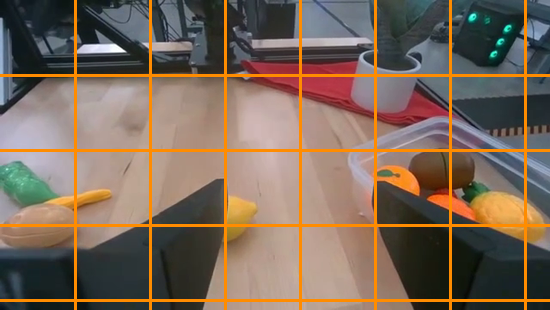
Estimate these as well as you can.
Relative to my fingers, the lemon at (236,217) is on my left.
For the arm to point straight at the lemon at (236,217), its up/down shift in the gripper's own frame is 9.4 cm down.
